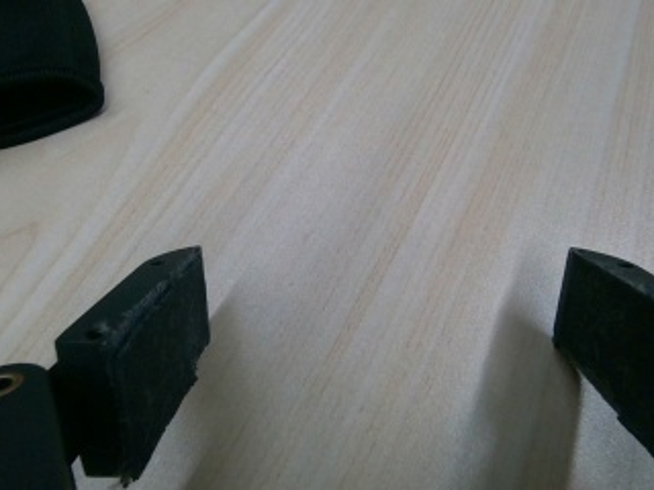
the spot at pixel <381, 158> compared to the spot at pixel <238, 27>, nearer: The spot at pixel <381, 158>.
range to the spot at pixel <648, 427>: 6.9 cm.
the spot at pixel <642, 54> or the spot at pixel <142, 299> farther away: The spot at pixel <642, 54>.
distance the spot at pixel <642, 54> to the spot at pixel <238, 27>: 14.2 cm.
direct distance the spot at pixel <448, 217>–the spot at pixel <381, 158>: 2.7 cm.
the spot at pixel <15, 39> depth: 12.9 cm.
